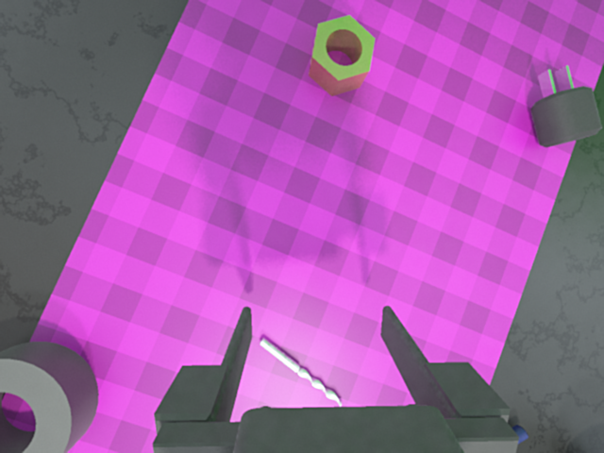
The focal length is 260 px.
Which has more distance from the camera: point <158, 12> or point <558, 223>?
Point <558, 223>.
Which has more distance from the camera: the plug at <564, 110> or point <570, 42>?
Point <570, 42>.
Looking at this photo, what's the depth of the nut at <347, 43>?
15.0 cm.
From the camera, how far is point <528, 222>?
16.9 cm.
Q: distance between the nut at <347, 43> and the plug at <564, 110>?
13.3 cm.
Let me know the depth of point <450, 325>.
16.2 cm.
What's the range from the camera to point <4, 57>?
13.9 cm.
